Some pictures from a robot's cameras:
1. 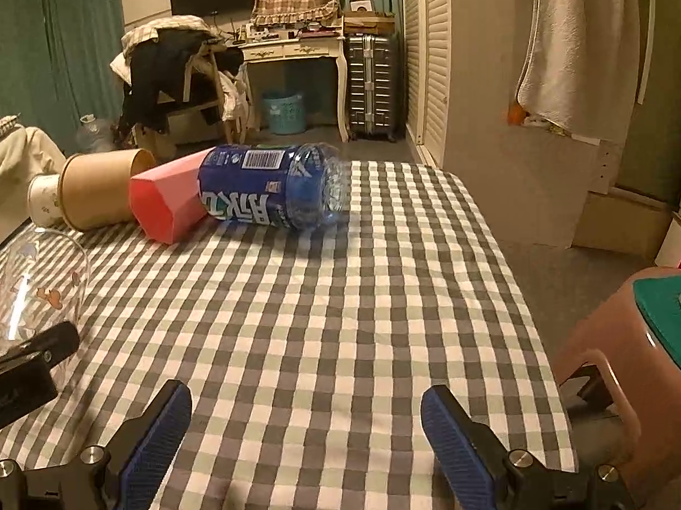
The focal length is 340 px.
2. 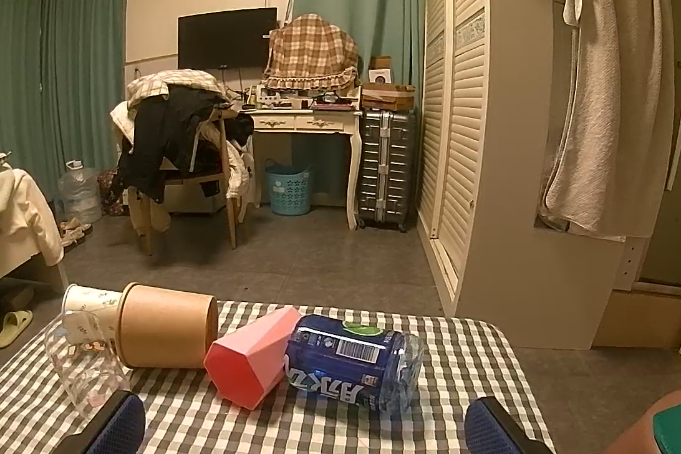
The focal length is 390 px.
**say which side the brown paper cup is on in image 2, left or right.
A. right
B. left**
B. left

